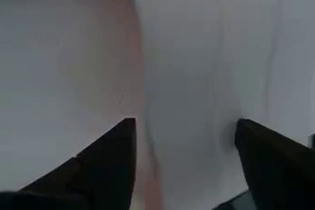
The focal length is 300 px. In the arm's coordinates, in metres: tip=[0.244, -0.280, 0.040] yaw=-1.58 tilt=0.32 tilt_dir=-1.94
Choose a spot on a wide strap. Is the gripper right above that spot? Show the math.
Wide strap: pixel (186, 53)
Where the gripper would land: (188, 135)
Gap right in the image ≈ -0.001 m
Gap up in the image ≈ 0.032 m
Image right, in the arm's axes = (cos(yaw), sin(yaw)) = (cos(-1.58), sin(-1.58)) = (-0.009, -1.000)
Image up, in the arm's axes = (-sin(yaw), cos(yaw)) = (1.000, -0.009)
Move = gap right × image right + gap up × image up = -0.001 × (-0.009, -1.000) + 0.032 × (1.000, -0.009) = (0.032, 0.001) m
Target = tip + move = (0.244, -0.280) + (0.032, 0.001) = (0.276, -0.279) m
Distance to move = √(0.032² + 0.001²) = 0.032 m
Lined up (within 0.02 m)? 0.032 ≥ 0.02, so no
